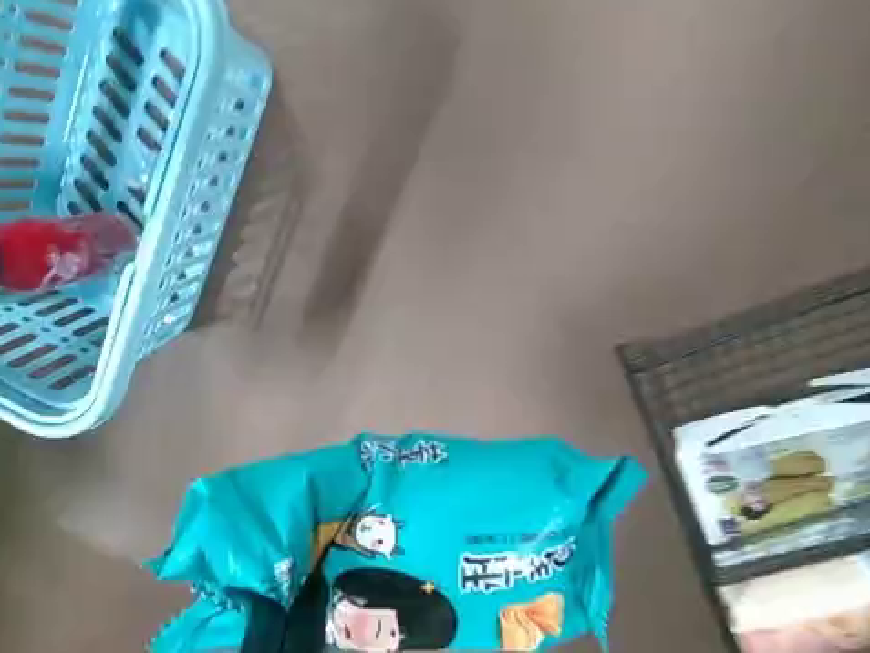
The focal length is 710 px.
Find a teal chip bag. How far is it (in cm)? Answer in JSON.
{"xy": [405, 553], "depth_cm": 15.1}
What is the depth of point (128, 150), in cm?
60.0
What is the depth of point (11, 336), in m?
0.550
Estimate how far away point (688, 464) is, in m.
0.485
